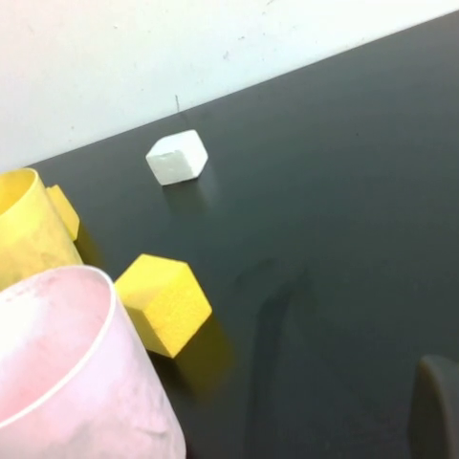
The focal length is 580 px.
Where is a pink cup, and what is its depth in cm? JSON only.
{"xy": [43, 373], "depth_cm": 25.3}
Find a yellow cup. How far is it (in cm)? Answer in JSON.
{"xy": [1, 233], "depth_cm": 31.9}
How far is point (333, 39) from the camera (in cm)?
49.6
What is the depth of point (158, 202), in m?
0.41
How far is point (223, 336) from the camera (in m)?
0.27
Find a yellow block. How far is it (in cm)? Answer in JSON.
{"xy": [163, 296], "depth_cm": 26.4}
